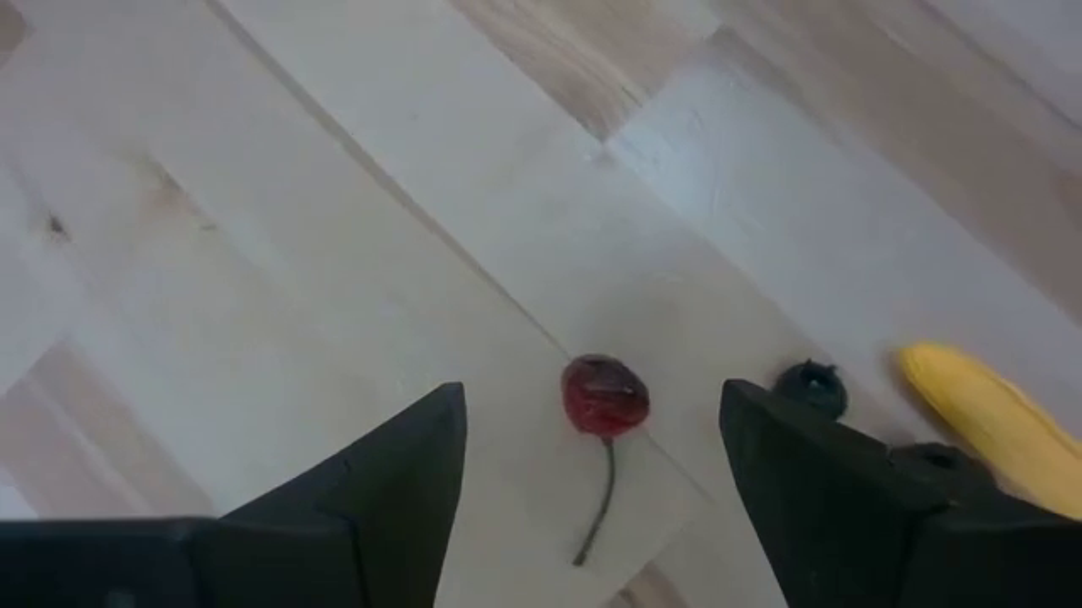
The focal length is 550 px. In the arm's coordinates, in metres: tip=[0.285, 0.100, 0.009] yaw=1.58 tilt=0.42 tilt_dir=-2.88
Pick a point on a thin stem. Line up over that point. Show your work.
Thin stem: pixel (611, 450)
Spot straight below the gripper: (596, 397)
Gap right in the image ≈ 0.003 m
Gap up in the image ≈ -0.015 m
Image right, in the arm's axes = (cos(yaw), sin(yaw)) = (cos(1.58), sin(1.58)) = (-0.009, 1.000)
Image up, in the arm's axes = (-sin(yaw), cos(yaw)) = (-1.000, -0.009)
Move = gap right × image right + gap up × image up = 0.003 × (-0.009, 1.000) + (-0.015) × (-1.000, -0.009) = (0.015, 0.003) m
Target = tip + move = (0.285, 0.100) + (0.015, 0.003) = (0.300, 0.103) m
Length of the move = √(0.015² + 0.003²) = 0.015 m
Already lined up (within 0.02 m)? 0.015 < 0.02, so yes
